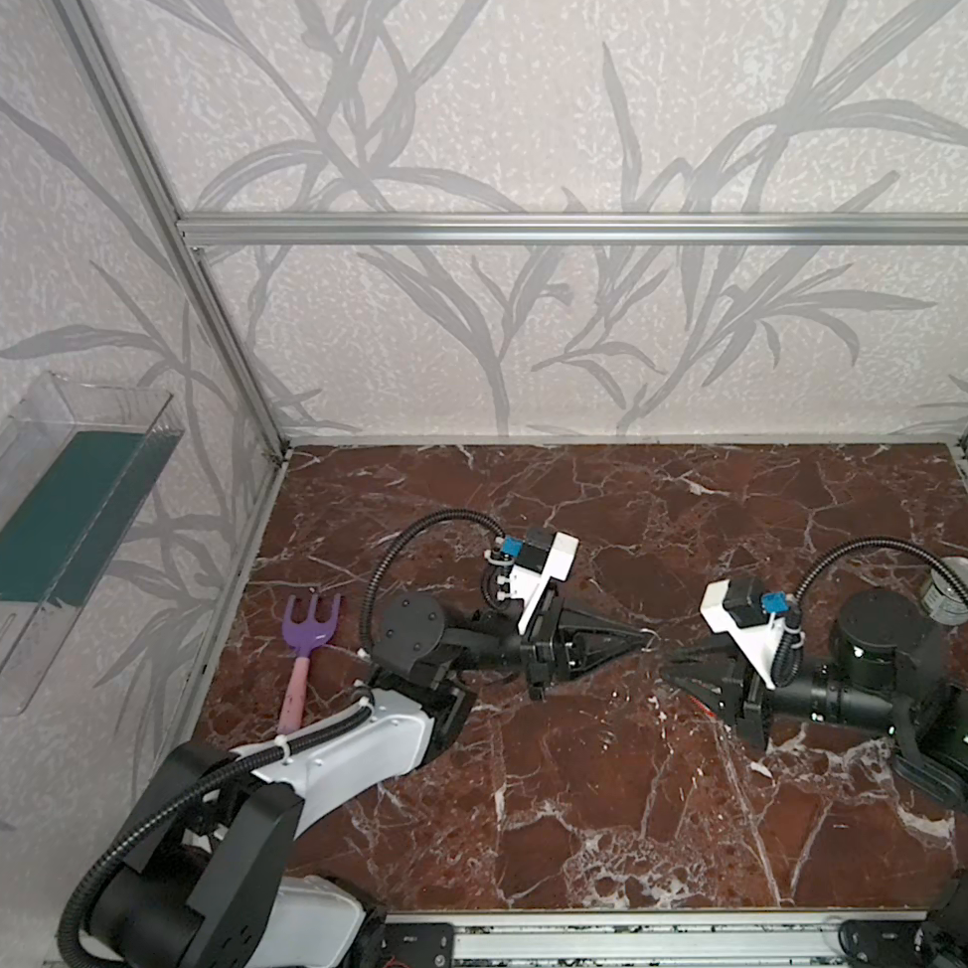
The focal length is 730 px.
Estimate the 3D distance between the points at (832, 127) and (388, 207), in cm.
56.9
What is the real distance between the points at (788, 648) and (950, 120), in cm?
71.9
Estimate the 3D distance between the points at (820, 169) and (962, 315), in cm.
35.2
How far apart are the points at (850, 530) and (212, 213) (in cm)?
100.7
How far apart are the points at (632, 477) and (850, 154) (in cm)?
54.5
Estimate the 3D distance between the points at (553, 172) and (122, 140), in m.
0.504
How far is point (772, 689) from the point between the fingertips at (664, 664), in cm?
11.0
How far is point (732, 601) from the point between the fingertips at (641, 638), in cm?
12.4
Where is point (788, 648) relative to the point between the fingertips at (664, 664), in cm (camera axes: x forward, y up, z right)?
-9.6, 3.3, 8.7
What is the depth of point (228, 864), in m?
0.432
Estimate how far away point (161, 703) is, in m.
0.964
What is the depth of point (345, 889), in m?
0.654
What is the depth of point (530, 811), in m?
0.854
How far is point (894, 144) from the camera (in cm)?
90.9
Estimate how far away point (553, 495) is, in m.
1.168
